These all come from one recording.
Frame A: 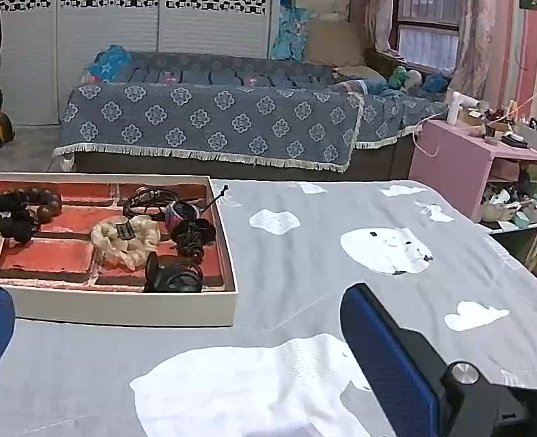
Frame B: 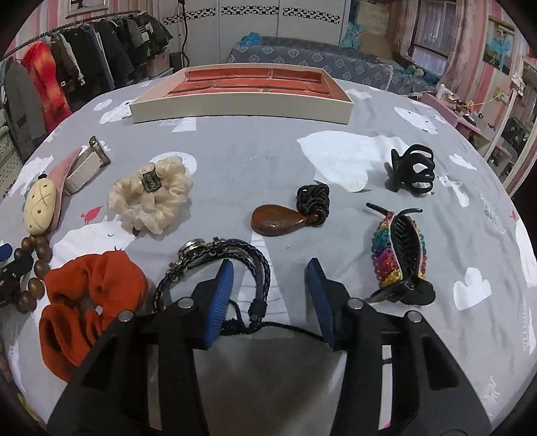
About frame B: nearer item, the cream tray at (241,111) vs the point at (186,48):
the cream tray at (241,111)
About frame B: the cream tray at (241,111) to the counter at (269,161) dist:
0.111 m
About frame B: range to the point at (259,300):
0.108 m
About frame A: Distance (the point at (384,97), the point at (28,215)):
1.797 m
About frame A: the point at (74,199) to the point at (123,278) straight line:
0.186 m
